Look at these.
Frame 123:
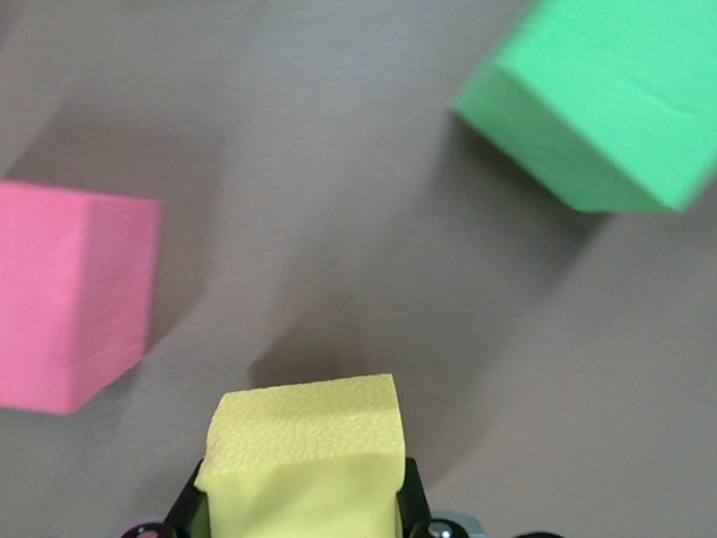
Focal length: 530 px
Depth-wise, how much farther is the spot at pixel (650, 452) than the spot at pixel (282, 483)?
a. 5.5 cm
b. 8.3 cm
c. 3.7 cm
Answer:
b
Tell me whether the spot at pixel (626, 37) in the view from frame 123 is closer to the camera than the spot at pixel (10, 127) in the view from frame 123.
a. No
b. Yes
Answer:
b
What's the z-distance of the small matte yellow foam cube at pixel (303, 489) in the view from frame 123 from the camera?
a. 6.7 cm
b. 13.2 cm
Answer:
b
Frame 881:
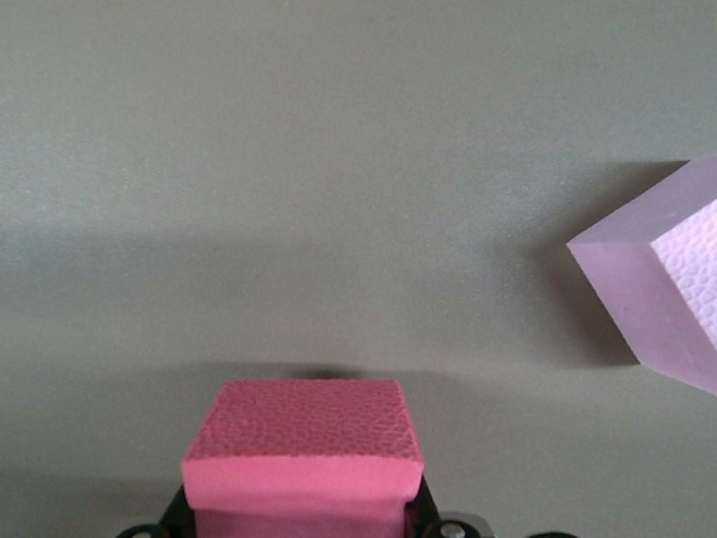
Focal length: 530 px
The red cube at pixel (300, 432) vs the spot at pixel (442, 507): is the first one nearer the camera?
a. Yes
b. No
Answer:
a
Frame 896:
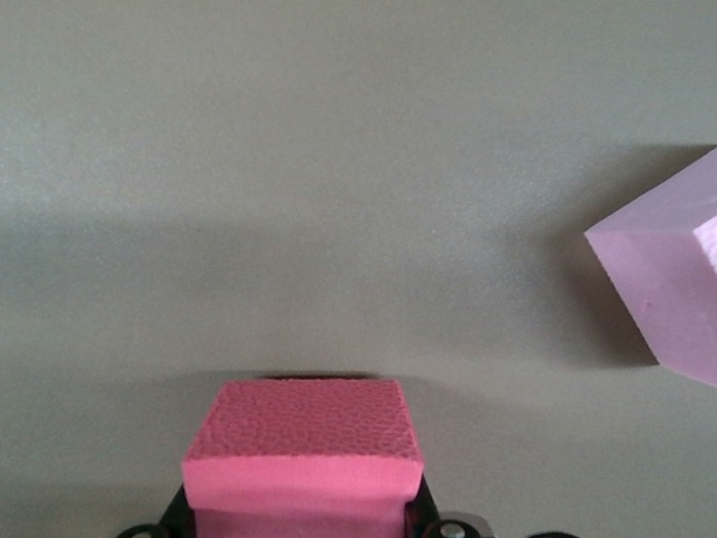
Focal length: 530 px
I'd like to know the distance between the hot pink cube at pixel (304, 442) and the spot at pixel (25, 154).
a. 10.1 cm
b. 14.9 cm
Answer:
b
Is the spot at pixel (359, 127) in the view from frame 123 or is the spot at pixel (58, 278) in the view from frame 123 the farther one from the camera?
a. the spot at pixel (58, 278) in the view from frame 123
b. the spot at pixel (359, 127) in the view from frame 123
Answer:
b
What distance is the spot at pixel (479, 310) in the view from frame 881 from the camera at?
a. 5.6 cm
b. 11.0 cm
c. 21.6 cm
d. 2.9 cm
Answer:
c
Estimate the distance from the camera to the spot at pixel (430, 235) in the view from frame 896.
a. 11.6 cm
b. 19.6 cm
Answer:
b
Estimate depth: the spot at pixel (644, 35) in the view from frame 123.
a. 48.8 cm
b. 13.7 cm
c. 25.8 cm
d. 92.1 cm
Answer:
b
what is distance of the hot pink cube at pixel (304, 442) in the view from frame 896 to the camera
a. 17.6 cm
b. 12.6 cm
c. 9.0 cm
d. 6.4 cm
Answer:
b
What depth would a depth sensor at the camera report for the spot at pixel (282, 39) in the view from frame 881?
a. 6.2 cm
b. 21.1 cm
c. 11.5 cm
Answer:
b
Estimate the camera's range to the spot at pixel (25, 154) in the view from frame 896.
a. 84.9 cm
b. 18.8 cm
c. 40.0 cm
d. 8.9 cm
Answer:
b
